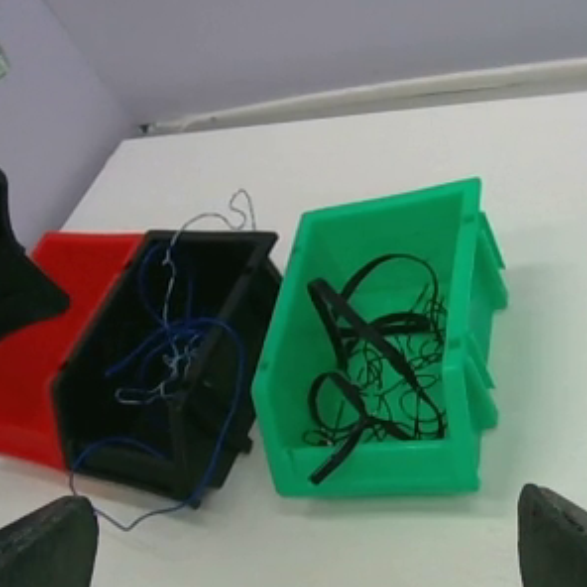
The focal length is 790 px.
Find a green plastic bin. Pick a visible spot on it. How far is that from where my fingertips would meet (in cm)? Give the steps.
Where the fingertips would meet: pixel (303, 511), depth ≈ 14.9 cm
Green plastic bin: pixel (435, 225), depth ≈ 47.9 cm
Forward = object depth - fingertip depth = 47.9 - 14.9 = 33.0 cm
Right of the fingertips ≈ 6.9 cm
Down from the fingertips ≈ -13.2 cm
Distance = √(forward² + right² + down²) = √(33.0² + 6.9² + (-13.2)²) = 36.2 cm
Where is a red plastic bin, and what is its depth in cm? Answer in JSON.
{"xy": [2, 383], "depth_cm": 60.9}
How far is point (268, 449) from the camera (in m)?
0.44
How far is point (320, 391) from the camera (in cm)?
47.9
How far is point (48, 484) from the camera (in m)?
0.59
